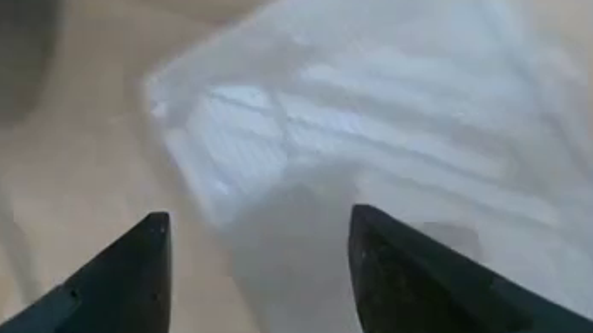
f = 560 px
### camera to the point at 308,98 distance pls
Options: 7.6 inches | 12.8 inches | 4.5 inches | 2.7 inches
7.6 inches

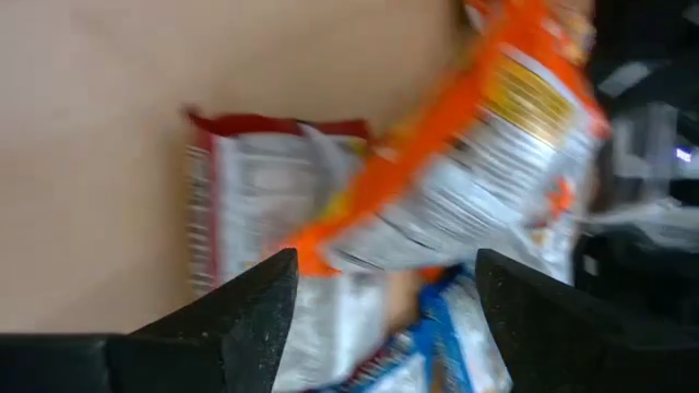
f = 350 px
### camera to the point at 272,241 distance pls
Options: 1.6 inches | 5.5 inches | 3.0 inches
5.5 inches

